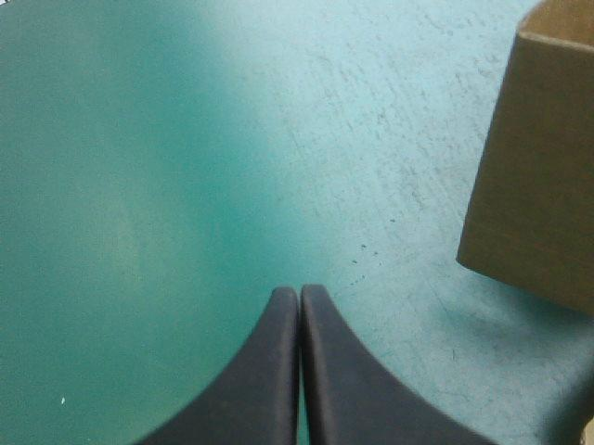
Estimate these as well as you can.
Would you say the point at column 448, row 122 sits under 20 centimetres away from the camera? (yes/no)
No

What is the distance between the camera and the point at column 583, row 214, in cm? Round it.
About 19 centimetres

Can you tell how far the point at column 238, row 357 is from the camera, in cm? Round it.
About 8 centimetres

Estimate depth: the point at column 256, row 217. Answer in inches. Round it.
About 15 inches

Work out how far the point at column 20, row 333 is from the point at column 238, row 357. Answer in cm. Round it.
About 36 centimetres

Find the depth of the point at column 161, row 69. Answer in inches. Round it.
About 18 inches

